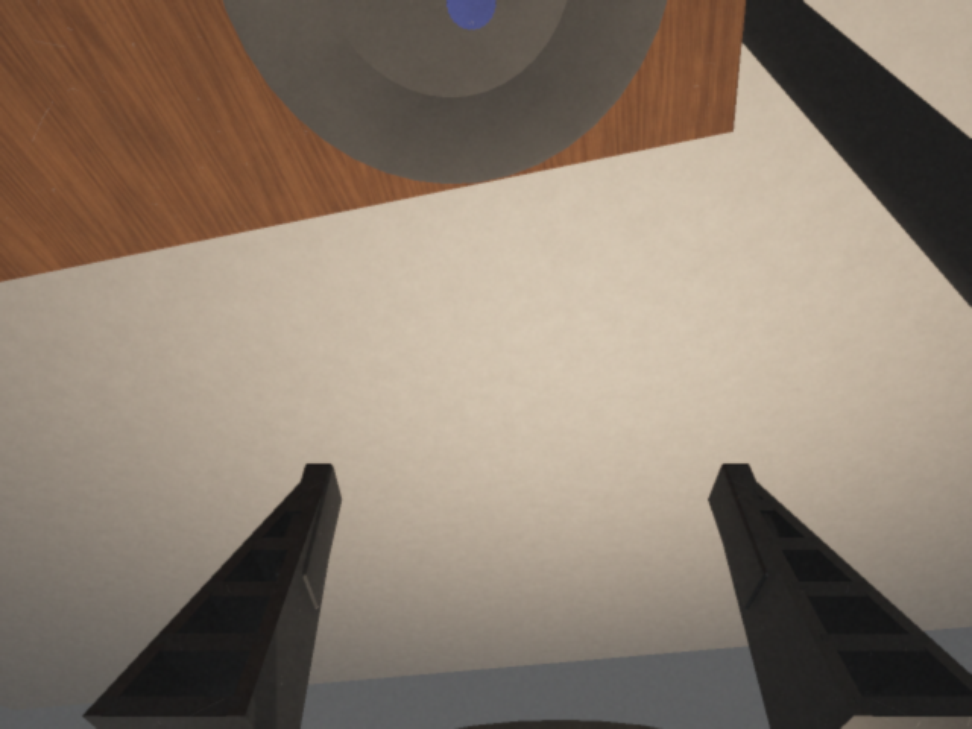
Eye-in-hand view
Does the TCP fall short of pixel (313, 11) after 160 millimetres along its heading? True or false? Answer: true
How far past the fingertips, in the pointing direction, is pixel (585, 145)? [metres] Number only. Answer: 0.260
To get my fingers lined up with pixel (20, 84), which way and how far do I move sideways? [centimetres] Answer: 26.6 left
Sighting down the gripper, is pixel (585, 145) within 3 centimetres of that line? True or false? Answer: false
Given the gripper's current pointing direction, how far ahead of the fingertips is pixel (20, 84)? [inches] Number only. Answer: 9.8
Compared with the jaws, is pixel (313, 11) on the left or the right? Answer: left
